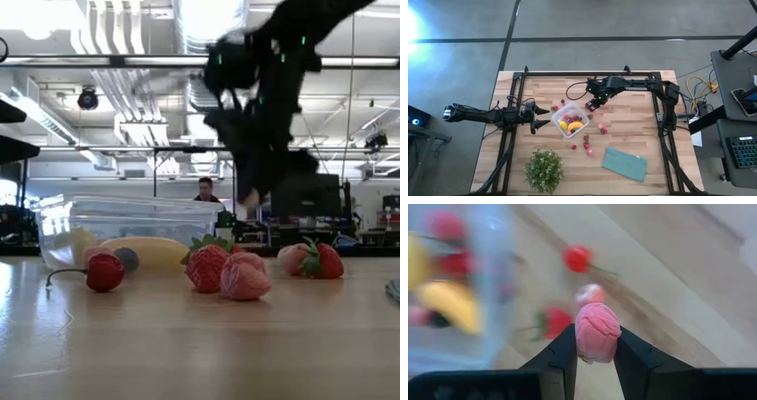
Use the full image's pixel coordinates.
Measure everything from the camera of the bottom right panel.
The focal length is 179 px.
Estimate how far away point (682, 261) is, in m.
0.16
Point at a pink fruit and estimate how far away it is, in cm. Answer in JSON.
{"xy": [597, 332], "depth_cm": 8.7}
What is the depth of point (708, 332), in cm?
16.5
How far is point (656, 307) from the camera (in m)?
0.17
